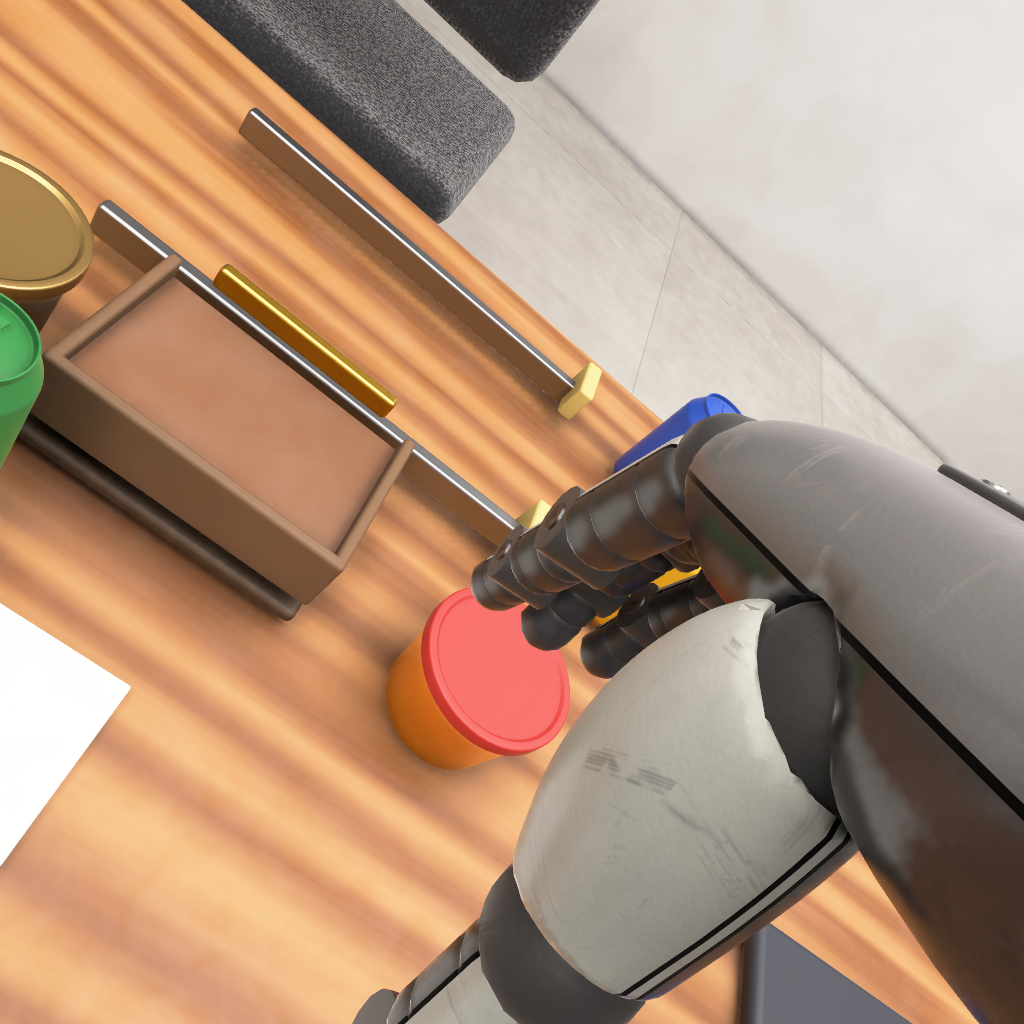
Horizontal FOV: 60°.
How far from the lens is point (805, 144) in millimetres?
3223

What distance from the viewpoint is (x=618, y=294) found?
275.0 cm

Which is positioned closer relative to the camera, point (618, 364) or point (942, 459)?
point (618, 364)

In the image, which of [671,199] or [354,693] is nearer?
[354,693]

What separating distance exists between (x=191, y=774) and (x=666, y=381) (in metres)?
2.348

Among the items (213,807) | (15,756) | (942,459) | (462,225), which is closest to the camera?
(15,756)

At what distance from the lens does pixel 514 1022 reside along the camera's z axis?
0.295ft

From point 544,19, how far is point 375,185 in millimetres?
450

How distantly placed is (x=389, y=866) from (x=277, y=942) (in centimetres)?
7.4

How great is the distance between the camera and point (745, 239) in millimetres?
3491

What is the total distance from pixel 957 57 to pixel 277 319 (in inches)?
126.25

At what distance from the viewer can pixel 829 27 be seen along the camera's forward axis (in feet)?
9.776

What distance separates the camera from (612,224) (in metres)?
2.996

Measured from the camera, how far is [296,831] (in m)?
0.461

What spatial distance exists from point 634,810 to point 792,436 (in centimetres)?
4.6

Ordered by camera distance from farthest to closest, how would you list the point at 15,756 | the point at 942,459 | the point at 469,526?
1. the point at 942,459
2. the point at 469,526
3. the point at 15,756

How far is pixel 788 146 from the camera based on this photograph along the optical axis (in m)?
3.242

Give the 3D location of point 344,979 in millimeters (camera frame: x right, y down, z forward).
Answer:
(-82, 229, 438)

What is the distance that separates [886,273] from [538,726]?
341.6 centimetres

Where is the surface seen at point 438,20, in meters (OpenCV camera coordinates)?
(-0.245, -1.635, 2.973)

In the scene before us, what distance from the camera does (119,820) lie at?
0.412 metres

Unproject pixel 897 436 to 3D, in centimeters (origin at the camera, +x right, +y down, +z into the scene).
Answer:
(159.0, -31.1, 368.6)

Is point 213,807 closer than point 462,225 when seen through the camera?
Yes
